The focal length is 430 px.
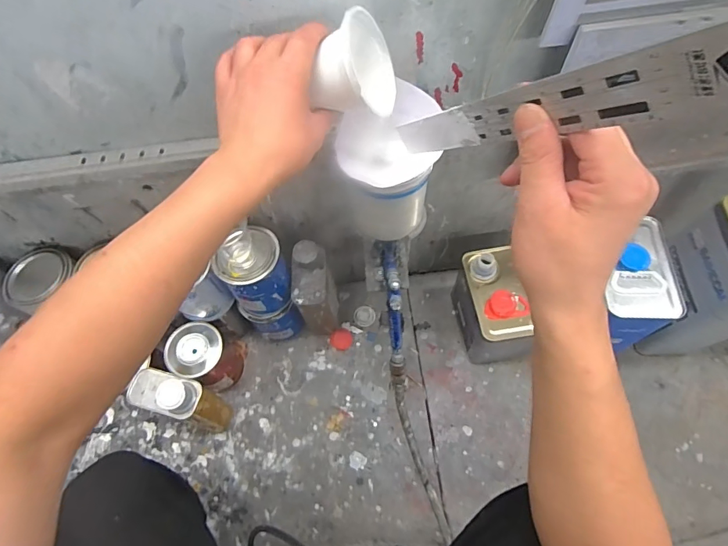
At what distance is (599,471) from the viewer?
0.282m

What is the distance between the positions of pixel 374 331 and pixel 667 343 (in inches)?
21.67

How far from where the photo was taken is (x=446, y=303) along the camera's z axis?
0.935m

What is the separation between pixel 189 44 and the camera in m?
0.441

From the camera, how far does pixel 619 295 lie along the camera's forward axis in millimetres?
626

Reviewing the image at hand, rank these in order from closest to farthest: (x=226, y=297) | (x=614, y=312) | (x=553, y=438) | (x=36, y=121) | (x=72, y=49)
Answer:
(x=553, y=438), (x=72, y=49), (x=36, y=121), (x=614, y=312), (x=226, y=297)

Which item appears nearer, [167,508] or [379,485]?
[167,508]

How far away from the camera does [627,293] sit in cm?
62.1

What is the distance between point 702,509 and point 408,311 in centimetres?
61.4

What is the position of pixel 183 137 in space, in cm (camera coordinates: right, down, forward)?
(-22.7, -17.1, 54.3)

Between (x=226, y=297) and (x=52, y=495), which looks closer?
(x=52, y=495)

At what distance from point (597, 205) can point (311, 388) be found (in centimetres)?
71.9

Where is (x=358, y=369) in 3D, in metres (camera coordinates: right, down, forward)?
(-0.012, 0.196, 0.873)

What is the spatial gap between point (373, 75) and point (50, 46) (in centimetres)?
32.3

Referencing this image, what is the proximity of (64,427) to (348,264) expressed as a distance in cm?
68.7

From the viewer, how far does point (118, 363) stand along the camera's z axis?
0.287 meters

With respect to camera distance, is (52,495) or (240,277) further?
(240,277)

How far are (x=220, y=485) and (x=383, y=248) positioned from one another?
566 mm

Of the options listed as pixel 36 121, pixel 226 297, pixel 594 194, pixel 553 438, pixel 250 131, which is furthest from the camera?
pixel 226 297

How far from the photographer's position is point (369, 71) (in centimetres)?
41.4

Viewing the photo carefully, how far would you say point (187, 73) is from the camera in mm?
467

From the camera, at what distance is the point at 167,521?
0.504m

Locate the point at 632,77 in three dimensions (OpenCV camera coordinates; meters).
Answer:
(0.116, -0.085, 0.187)
